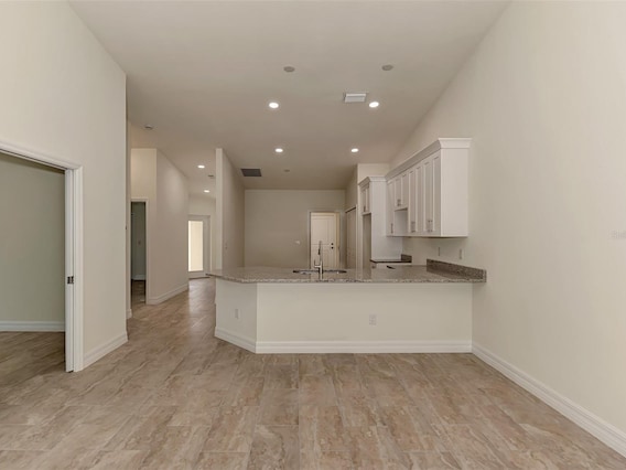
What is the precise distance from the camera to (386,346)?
382 cm

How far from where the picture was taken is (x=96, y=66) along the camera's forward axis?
3.41m

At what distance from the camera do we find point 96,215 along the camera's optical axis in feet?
11.3

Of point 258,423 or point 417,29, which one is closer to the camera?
point 258,423

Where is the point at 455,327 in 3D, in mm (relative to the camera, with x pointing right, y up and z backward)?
(1571, -1018, -3888)

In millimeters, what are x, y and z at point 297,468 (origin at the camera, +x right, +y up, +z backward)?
(-90, -1271, -1880)

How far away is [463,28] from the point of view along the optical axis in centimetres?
338

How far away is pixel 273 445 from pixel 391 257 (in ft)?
14.9

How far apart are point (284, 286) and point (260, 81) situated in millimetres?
2480

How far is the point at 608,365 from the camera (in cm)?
221

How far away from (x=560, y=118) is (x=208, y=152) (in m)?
5.82

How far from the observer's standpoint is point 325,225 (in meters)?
10.7

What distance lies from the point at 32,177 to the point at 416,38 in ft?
15.7

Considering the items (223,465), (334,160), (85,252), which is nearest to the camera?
(223,465)

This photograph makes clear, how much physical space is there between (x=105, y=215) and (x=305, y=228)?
7.36 meters

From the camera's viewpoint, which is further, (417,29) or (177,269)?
(177,269)

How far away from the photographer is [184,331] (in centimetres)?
455

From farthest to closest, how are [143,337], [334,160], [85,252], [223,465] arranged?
1. [334,160]
2. [143,337]
3. [85,252]
4. [223,465]

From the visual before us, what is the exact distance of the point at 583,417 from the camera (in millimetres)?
2378

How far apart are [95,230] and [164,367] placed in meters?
1.56

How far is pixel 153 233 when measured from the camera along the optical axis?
6361 millimetres

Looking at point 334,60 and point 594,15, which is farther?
point 334,60

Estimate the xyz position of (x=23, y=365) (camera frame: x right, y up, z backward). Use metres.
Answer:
(-2.84, -1.28, -3.26)
